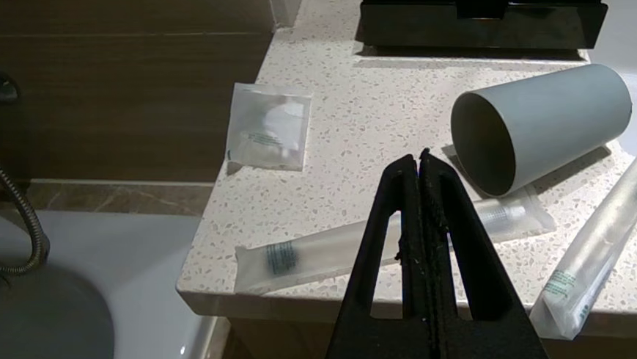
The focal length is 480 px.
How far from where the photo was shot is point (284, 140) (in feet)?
1.27

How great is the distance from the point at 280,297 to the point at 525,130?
190mm

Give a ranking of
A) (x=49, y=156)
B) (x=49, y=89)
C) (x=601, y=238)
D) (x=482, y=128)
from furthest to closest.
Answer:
(x=49, y=156) > (x=49, y=89) > (x=482, y=128) > (x=601, y=238)

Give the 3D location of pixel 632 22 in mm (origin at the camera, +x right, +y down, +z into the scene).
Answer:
(382, -193, 545)

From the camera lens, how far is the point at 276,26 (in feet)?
1.71

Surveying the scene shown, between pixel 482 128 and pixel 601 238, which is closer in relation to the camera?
pixel 601 238

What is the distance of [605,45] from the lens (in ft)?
1.85

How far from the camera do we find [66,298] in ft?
2.27

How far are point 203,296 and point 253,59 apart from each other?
0.31 metres

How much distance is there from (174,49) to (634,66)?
0.57 metres

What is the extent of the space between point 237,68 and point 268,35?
0.205 feet

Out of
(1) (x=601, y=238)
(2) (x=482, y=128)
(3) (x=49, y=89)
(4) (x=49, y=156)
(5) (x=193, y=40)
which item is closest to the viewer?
(1) (x=601, y=238)

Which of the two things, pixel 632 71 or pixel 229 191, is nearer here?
pixel 229 191

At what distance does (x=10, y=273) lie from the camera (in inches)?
27.48

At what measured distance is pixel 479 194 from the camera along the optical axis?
33.4cm

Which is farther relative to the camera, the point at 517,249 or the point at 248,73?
the point at 248,73

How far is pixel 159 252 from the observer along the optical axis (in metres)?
0.64

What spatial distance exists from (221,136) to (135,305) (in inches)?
9.28

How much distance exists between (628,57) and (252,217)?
0.53 metres

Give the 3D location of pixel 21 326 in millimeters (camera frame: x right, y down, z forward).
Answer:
(-458, 229, 792)

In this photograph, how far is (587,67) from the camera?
324 millimetres

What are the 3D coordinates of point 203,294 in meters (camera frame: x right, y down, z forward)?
(-0.075, 0.076, 0.325)

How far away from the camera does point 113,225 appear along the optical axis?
0.68 meters
